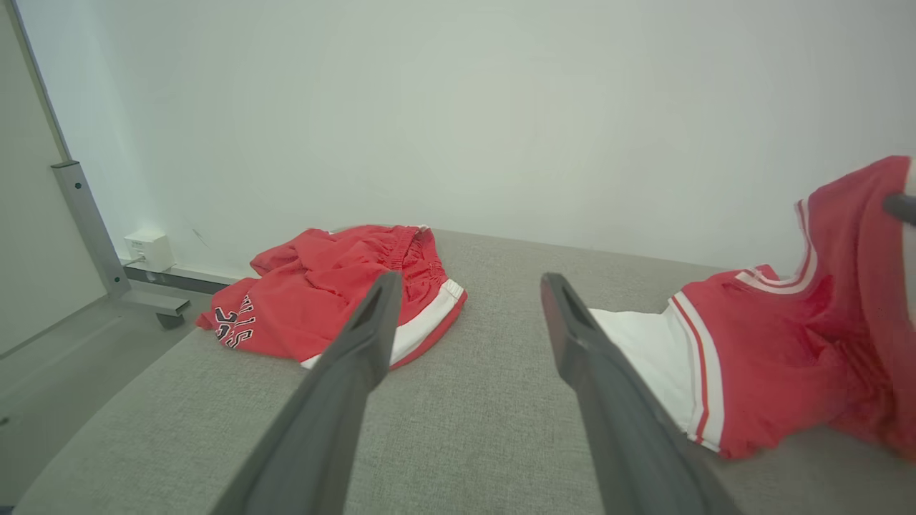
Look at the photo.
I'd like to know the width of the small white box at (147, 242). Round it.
10 centimetres.
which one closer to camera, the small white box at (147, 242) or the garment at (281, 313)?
The garment.
